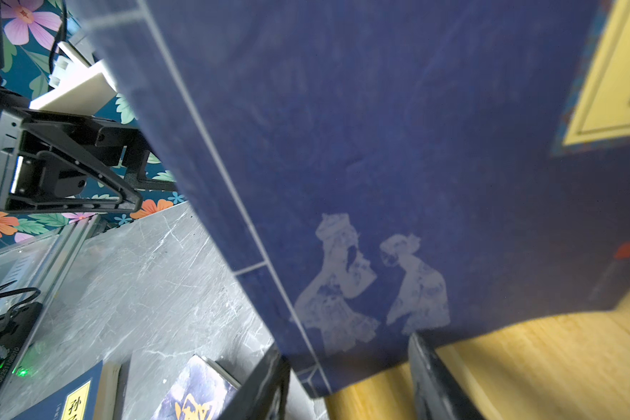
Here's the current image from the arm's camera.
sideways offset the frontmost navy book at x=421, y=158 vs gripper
2 cm to the right
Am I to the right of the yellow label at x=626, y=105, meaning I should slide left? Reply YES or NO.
NO
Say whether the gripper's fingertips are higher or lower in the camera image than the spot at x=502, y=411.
higher
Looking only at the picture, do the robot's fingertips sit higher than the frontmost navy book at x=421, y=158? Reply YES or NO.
NO
